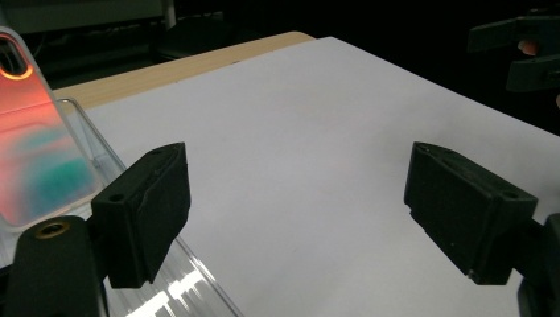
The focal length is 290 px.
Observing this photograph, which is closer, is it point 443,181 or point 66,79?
point 443,181

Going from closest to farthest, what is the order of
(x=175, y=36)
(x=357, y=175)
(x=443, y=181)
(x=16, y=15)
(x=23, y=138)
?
(x=443, y=181), (x=23, y=138), (x=357, y=175), (x=175, y=36), (x=16, y=15)

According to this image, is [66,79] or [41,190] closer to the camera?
[41,190]

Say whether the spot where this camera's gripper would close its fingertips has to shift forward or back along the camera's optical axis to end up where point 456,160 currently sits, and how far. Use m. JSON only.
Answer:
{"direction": "back", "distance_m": 0.026}

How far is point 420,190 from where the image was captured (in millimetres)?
93

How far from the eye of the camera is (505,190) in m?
0.069

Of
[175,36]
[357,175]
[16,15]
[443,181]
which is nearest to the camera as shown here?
[443,181]

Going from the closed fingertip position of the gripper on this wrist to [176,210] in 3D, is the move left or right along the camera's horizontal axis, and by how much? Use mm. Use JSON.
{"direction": "left", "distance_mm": 42}

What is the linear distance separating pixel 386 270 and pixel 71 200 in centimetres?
28.4

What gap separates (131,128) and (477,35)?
39.2 cm

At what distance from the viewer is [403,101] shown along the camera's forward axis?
1.572 ft

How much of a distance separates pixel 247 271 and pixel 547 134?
544 millimetres

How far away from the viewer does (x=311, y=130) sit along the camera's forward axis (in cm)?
38.5

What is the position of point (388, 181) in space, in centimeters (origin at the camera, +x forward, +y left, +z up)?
(33.3, -12.7, -2.7)

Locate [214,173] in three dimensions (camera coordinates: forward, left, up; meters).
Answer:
(0.305, 0.069, -0.016)

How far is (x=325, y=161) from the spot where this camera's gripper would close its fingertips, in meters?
0.236

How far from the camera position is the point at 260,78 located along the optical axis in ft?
1.523

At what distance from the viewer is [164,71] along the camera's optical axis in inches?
18.89

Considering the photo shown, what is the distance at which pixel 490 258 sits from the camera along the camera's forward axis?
70mm

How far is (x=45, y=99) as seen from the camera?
9.22 inches

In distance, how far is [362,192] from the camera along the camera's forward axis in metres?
0.316

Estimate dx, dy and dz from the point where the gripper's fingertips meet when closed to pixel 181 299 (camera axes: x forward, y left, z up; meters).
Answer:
(0.100, 0.082, -0.102)

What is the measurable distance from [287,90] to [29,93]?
0.311 metres

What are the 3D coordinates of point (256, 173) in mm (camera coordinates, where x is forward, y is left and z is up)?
(314, 25, -17)

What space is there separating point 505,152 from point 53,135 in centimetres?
54.4

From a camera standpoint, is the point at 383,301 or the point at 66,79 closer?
the point at 383,301

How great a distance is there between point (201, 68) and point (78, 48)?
1683mm
